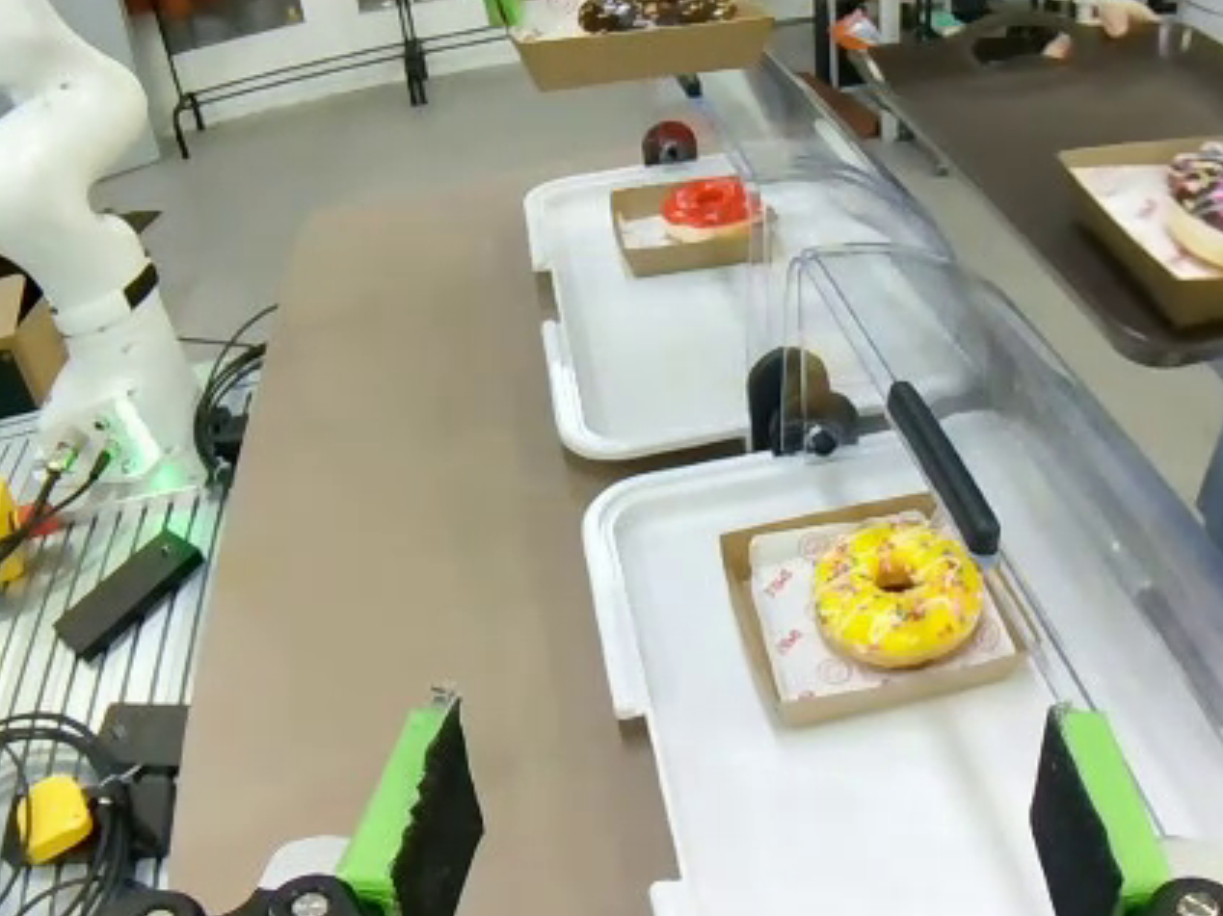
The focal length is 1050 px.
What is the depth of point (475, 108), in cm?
367.4
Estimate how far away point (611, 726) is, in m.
0.54
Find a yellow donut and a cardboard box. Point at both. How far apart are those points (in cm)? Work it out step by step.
Yellow donut: at (894, 590), depth ≈ 56.3 cm
Cardboard box: at (562, 56), depth ≈ 57.3 cm
Difference across the image ≈ 35.6 cm
Depth difference = 57.3 − 56.3 = 1.0 cm
Straight-line distance = √(difference across the image² + depth difference²) = √(35.6² + 1.0²) = 35.6 cm
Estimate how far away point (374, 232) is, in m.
1.03
